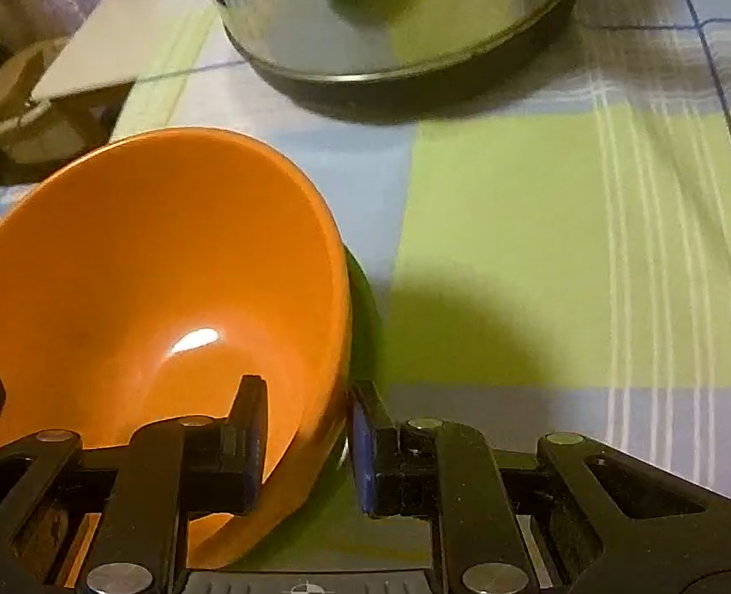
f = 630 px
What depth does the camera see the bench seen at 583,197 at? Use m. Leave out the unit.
0.289
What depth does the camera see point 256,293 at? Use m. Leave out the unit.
0.201
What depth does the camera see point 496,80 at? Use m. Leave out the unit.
0.327
